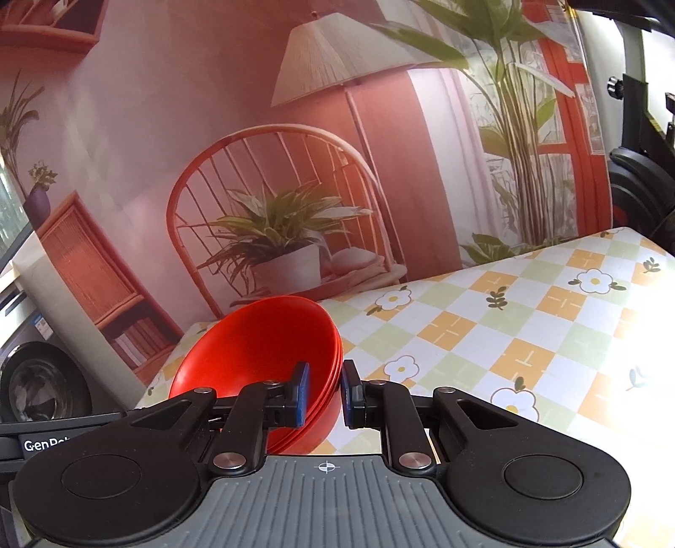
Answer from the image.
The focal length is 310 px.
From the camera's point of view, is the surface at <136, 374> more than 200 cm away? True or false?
false
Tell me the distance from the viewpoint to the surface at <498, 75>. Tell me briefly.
It's about 38.5 cm away.
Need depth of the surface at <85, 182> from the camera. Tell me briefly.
I'd estimate 48.0 cm.
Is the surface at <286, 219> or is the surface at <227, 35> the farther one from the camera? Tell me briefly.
It would be the surface at <286, 219>.
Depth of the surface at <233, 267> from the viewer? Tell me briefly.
Roughly 63.0 cm from the viewpoint.
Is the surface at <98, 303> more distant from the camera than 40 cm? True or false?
true
